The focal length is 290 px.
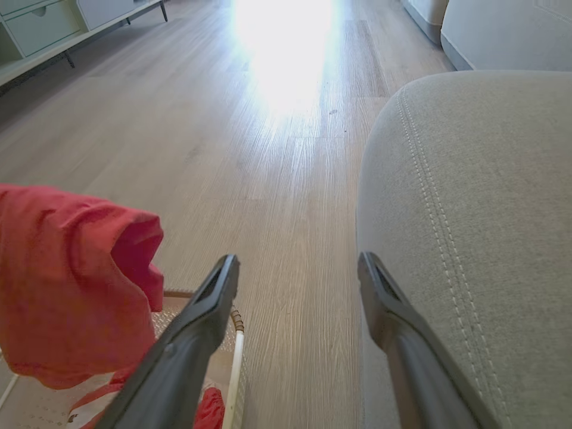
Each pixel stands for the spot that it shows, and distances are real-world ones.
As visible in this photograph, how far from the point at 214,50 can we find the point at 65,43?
66.8cm

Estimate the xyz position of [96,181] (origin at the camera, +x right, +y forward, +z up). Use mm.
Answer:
(-536, 850, 93)

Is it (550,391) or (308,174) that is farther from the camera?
(308,174)

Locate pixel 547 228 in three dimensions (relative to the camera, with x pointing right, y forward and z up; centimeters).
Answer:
(16.1, 17.5, -0.9)

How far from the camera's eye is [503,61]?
0.78 m

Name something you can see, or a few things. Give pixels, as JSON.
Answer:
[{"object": "lifted garment", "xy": [58, 280]}]

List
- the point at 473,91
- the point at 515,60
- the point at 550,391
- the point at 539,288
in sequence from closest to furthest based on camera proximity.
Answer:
1. the point at 550,391
2. the point at 539,288
3. the point at 473,91
4. the point at 515,60

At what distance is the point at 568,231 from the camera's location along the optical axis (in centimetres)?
16.8

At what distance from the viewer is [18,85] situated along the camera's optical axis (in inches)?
58.09

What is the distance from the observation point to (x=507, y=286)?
0.532 ft

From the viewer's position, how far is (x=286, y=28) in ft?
5.83

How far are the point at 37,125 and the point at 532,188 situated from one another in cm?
151.0

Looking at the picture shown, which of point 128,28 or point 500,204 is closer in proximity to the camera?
point 500,204

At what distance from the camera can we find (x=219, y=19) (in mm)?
2062

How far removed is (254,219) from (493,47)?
2.831 feet

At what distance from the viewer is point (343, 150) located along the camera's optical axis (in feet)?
2.83

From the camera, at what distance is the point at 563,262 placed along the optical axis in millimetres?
157

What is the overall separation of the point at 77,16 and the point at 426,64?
1.61 meters
